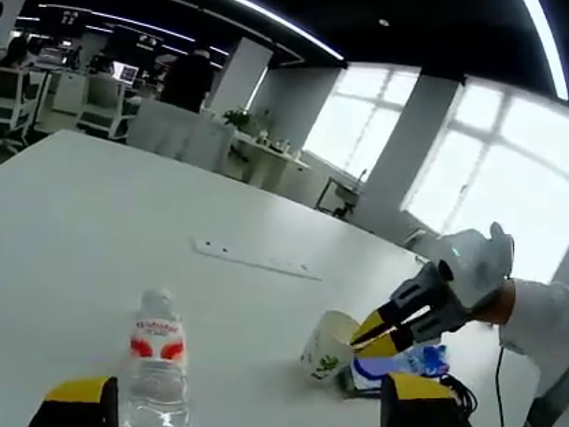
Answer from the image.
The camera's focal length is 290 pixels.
In this image, the depth of point x=21, y=129 is roughly 1.8 metres.
Point x=226, y=58 and point x=309, y=44 sit about 1.9 metres from each other.
The scene depth at point x=309, y=44 is 4.6 metres.
A string stretched from point x=12, y=162 to point x=200, y=177 would measure 0.6 metres.
Looking through the camera, point x=156, y=58 is about 2.8 metres away.
Point x=200, y=177 has a depth from the camera of 0.9 metres.
Of point x=226, y=58 and point x=12, y=162, the camera is farther from point x=226, y=58.
The Euclidean distance from point x=223, y=315 to point x=21, y=129 measures 3.0 metres.
